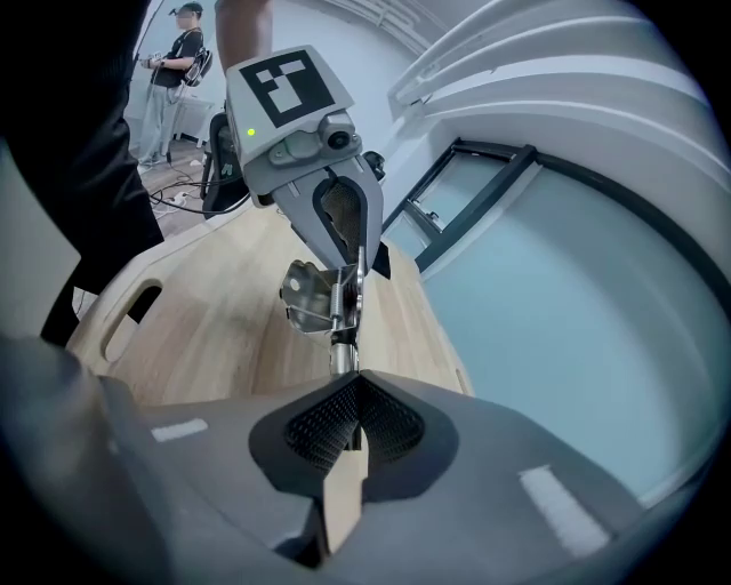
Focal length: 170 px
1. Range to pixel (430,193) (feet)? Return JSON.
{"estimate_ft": 5.1}
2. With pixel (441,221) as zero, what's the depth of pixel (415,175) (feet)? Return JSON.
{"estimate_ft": 0.9}
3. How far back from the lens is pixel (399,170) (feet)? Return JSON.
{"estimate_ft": 5.1}
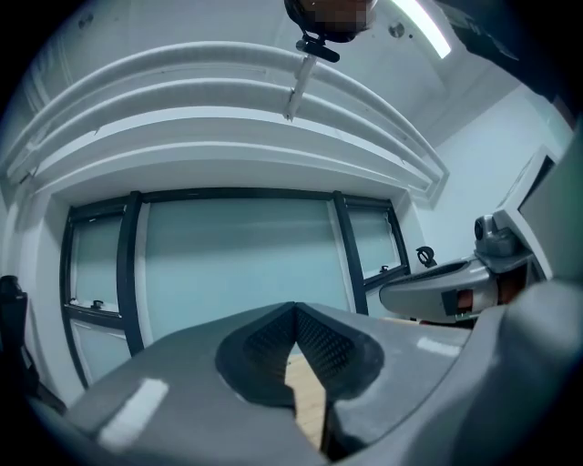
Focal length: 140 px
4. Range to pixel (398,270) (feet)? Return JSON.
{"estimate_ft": 4.3}
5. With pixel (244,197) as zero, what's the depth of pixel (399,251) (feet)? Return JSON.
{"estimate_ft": 1.4}
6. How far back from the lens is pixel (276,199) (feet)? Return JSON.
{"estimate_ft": 3.6}
